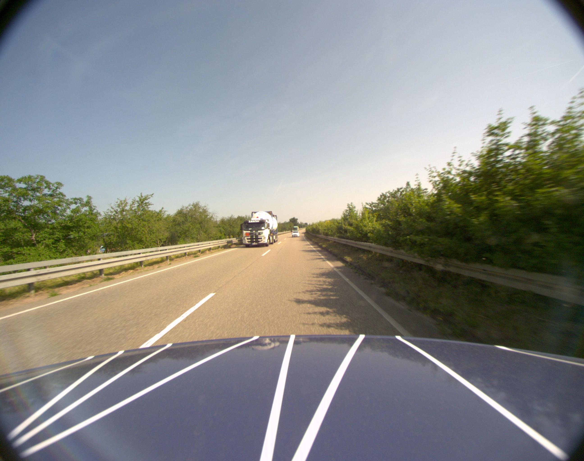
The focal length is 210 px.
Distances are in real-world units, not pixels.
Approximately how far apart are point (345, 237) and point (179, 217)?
4518cm

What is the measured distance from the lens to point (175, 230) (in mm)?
57487

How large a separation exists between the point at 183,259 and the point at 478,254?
14.2 m

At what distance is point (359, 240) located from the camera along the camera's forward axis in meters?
10.5

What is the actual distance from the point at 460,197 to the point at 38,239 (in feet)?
136

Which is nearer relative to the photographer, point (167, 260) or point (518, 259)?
point (518, 259)

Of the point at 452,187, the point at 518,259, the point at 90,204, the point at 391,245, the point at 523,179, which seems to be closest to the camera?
the point at 518,259

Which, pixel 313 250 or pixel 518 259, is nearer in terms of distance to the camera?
pixel 518 259

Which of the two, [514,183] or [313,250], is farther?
[313,250]

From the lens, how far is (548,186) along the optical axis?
2660mm

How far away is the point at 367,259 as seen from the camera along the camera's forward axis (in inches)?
351

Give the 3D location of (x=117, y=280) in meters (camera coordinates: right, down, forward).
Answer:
(-7.17, 1.92, 8.35)

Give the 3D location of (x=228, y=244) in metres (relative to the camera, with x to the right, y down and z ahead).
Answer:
(-6.64, 1.23, 21.07)

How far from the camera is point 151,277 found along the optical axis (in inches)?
322

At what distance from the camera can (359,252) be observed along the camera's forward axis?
36.6 ft

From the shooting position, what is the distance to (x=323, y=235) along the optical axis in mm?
23824

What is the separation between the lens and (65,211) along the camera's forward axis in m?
29.0

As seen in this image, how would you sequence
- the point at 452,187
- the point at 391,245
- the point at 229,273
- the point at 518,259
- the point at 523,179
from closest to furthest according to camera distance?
the point at 518,259
the point at 523,179
the point at 452,187
the point at 391,245
the point at 229,273

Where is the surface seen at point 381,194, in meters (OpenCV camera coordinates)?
(17.13, -7.44, 39.82)

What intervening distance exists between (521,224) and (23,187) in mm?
42378

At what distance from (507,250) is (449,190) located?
1843 mm

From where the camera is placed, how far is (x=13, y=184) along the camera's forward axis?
25139 mm

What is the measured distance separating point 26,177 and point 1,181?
3401mm
